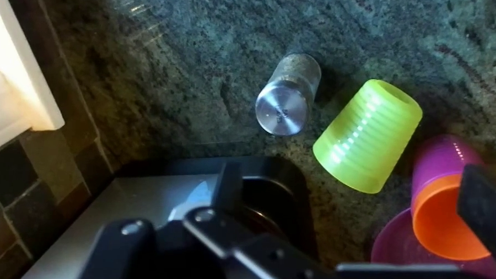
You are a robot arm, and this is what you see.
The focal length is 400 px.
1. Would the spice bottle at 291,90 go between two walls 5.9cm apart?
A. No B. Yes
B
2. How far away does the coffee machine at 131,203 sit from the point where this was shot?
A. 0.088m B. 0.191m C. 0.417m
C
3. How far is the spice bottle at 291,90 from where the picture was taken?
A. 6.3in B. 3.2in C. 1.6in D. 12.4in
D
